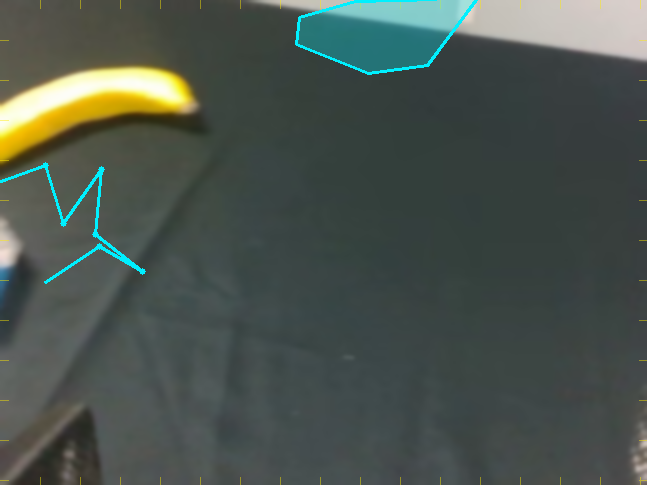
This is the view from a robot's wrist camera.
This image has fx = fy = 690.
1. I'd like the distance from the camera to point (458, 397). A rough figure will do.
40cm
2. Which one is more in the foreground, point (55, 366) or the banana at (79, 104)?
point (55, 366)
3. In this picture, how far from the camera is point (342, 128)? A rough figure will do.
56cm
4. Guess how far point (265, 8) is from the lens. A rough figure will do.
69cm
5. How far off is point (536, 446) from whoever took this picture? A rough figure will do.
38cm
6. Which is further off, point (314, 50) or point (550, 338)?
point (314, 50)
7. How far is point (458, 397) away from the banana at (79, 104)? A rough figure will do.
38cm
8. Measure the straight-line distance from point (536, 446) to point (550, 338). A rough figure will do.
7cm
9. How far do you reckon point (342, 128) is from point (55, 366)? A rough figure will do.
28cm
